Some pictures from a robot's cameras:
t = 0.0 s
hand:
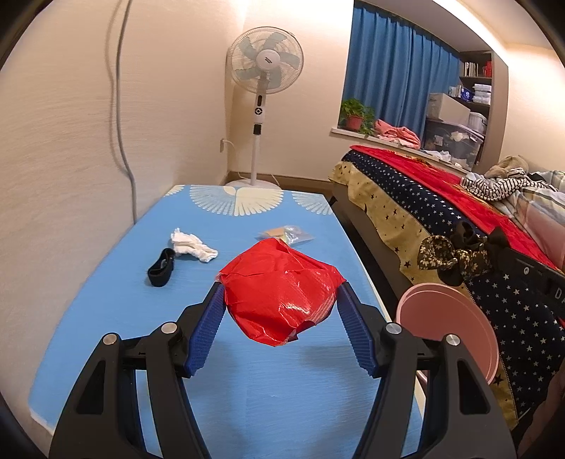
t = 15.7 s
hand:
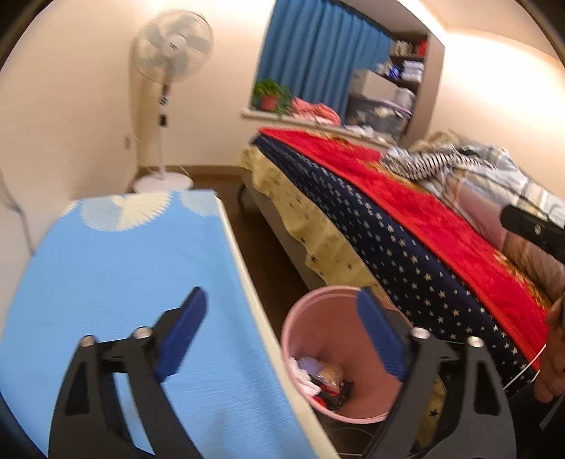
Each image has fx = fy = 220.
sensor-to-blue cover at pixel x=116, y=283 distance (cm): 27.4
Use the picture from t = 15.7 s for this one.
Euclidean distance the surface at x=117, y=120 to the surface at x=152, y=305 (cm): 99.0
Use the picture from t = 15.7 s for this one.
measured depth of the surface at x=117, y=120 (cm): 71.9
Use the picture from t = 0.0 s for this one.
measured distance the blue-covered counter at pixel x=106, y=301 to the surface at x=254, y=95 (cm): 153.3
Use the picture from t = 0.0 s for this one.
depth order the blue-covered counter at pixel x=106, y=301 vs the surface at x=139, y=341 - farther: blue-covered counter at pixel x=106, y=301
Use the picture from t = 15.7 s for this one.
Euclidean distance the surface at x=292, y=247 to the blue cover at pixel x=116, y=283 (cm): 53.4
